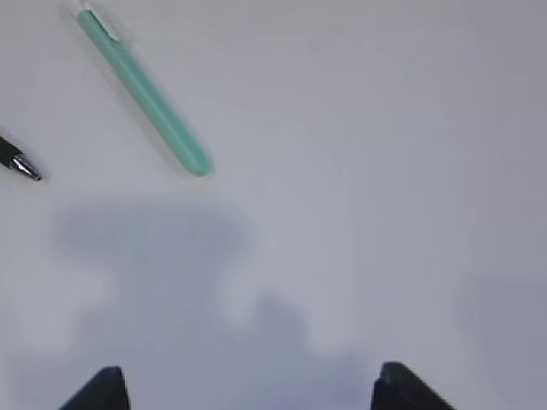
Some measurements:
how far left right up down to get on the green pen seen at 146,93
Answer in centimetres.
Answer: left by 5 and up by 3
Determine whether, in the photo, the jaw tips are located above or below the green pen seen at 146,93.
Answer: below
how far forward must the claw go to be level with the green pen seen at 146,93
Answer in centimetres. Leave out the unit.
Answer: 22
